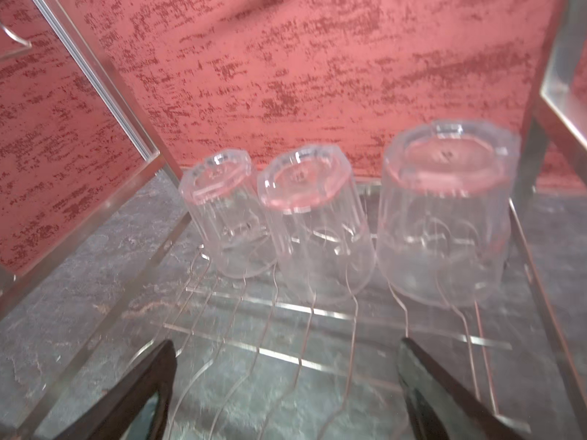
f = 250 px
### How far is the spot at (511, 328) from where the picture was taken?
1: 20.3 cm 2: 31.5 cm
1

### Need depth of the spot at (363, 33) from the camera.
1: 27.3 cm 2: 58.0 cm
1

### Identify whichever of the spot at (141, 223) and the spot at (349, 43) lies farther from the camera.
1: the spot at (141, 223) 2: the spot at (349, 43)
1

